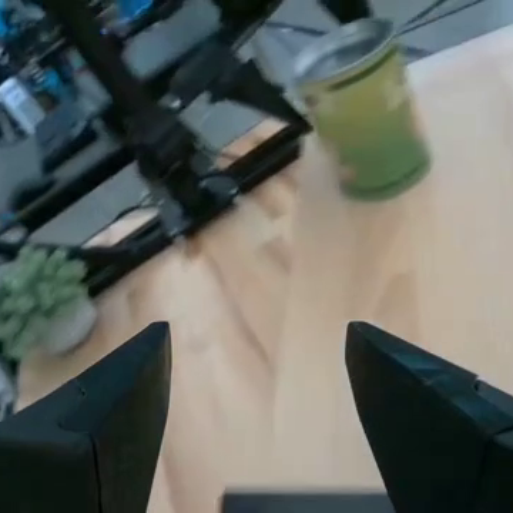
Which side, left or right, should the arm veer to deliberately nudge the plant?
Left
Pushing the plant leftward: does that bring it nearer the image centre?
No
